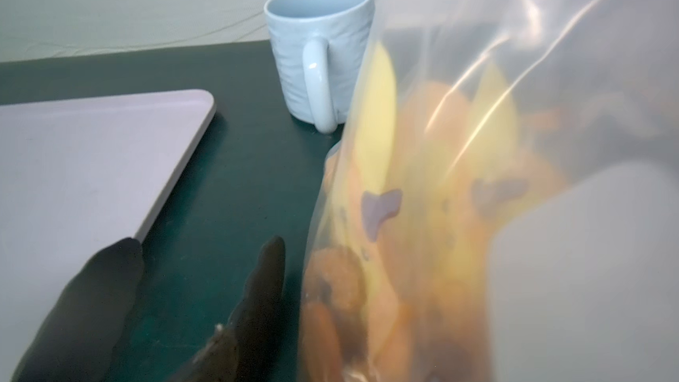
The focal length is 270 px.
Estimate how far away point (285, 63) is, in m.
0.23
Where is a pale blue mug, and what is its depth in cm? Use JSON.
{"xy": [318, 54], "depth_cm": 20.3}
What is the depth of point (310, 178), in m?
0.22
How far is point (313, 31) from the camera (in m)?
0.21
